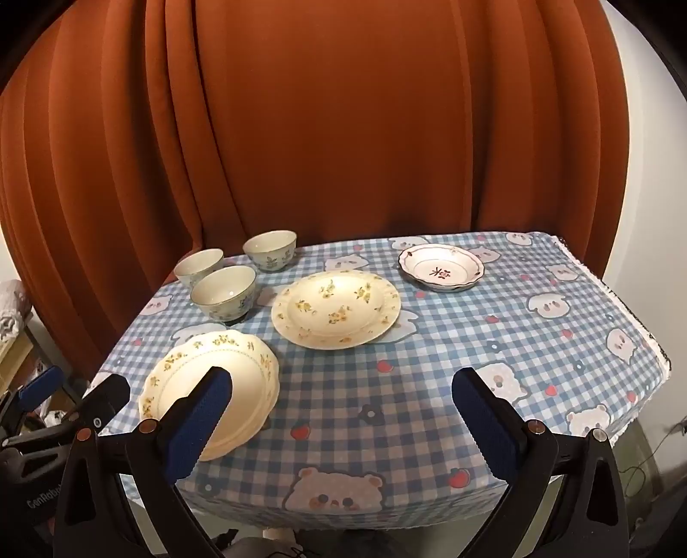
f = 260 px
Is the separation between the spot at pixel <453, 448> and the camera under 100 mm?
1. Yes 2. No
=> 2
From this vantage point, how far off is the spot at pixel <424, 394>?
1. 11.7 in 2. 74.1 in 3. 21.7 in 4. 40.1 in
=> 1
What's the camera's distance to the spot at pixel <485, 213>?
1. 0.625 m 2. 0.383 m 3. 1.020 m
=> 1
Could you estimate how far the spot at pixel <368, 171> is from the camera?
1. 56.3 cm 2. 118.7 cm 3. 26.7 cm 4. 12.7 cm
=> 1
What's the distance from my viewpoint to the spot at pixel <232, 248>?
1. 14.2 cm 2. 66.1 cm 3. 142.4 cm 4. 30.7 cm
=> 2
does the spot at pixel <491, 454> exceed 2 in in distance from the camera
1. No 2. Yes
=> 2
